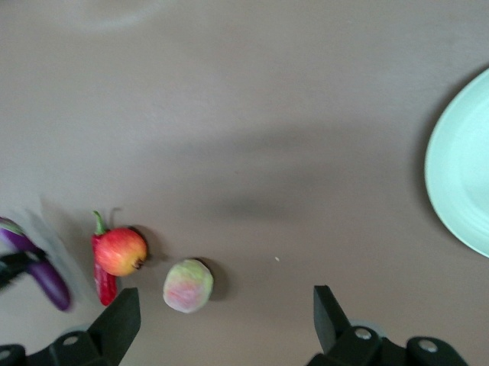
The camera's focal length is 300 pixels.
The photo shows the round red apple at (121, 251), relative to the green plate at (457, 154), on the left.
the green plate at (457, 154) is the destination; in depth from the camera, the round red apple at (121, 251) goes closer
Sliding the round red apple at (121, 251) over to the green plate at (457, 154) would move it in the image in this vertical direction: up.
